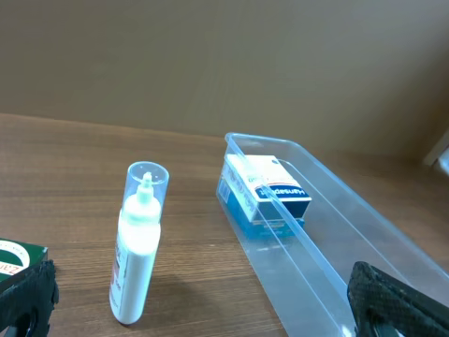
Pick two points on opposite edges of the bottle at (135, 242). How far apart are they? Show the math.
True size ≈ 2.9 cm
Endpoints: (117, 240), (157, 246)
Size in the image = √((157 − 117)² + (246 − 240)²) = 40 px
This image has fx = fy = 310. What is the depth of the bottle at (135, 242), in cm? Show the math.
Distance from the camera = focal length × true size / size in the image = 310 × 2.9 / 40 = 22.5 cm
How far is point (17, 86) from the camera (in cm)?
51.3
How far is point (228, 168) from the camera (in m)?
0.427
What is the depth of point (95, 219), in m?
0.362
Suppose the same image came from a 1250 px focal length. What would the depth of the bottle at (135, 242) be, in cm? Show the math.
Distance from the camera = focal length × true size / size in the image = 1250 × 2.9 / 40 = 90.6 cm
